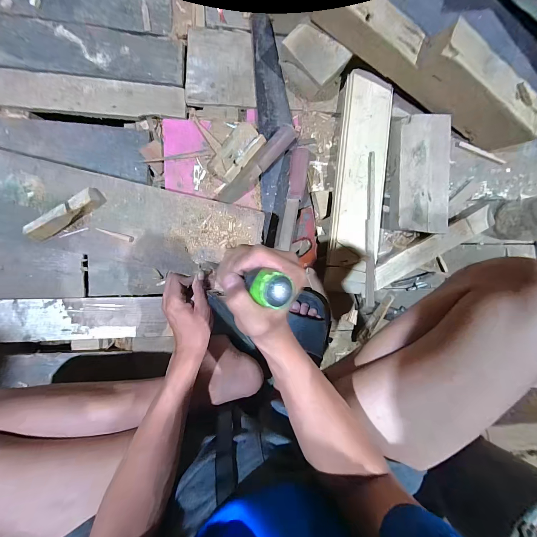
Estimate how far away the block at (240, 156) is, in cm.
55.0
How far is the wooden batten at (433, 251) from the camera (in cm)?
61.6
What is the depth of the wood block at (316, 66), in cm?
53.0
